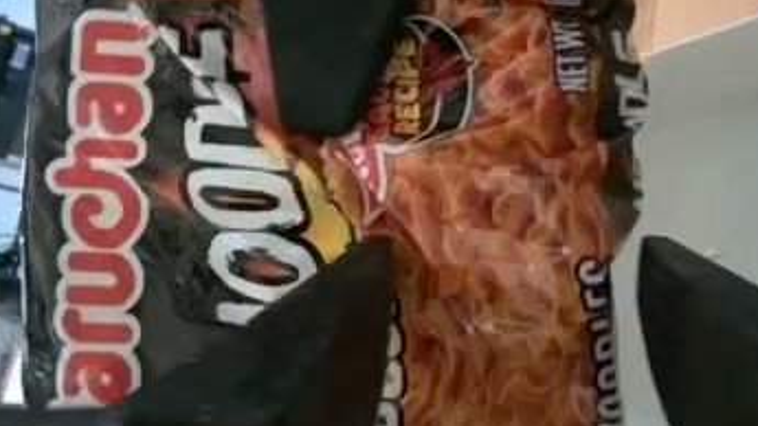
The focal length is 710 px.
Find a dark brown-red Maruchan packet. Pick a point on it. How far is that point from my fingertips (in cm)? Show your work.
Where the fingertips would meet: pixel (511, 263), depth ~ 11.0 cm
Dark brown-red Maruchan packet: pixel (192, 207), depth ~ 10.9 cm
Ahead = object depth - fingertip depth = 10.9 - 11.0 = -0.1 cm
Right of the fingertips ~ -4.9 cm
Down from the fingertips ~ -0.9 cm
Distance = sqrt(ahead**2 + right**2 + down**2) = sqrt((-0.1)**2 + (-4.9)**2 + (-0.9)**2) = 5.0 cm
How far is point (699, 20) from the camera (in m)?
0.329
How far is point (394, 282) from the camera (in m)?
0.100
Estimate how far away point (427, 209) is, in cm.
10.2
